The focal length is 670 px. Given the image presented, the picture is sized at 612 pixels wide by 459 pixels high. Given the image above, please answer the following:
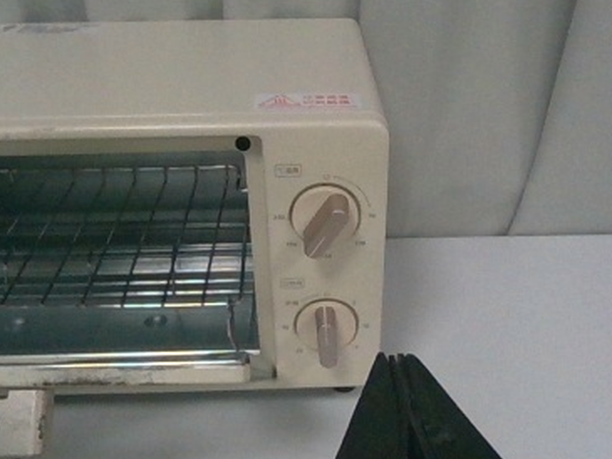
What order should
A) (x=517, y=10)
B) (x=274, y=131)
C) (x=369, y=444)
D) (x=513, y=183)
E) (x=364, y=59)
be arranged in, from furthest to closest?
(x=513, y=183) → (x=517, y=10) → (x=364, y=59) → (x=274, y=131) → (x=369, y=444)

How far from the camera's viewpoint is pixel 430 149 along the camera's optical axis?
0.558 meters

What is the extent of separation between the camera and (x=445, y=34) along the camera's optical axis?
0.497 meters

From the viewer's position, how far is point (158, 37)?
0.450 meters

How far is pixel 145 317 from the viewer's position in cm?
47.0

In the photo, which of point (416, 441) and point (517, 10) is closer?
point (416, 441)

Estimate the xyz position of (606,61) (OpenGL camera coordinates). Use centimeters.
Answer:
(22.3, 12.5, -48.8)

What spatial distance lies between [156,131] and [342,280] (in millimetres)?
130

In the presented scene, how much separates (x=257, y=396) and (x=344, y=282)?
0.127 metres

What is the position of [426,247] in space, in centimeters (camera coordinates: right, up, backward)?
(11.0, -1.6, -60.5)

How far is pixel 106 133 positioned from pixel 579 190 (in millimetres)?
417

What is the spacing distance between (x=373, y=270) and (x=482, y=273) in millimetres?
230

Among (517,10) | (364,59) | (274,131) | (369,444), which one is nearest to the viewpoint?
(369,444)

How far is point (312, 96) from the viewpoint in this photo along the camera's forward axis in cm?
35.1

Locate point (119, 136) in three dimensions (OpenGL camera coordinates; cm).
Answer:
(-9.0, 4.5, -32.2)

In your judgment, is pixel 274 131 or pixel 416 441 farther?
pixel 274 131

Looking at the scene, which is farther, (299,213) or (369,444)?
(299,213)

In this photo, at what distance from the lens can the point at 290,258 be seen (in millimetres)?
361

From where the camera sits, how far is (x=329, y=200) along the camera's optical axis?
1.105ft

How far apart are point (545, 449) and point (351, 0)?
0.336 m

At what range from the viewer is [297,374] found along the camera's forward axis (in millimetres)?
410

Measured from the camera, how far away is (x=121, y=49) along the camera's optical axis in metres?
0.428

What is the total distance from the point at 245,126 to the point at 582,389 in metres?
0.304
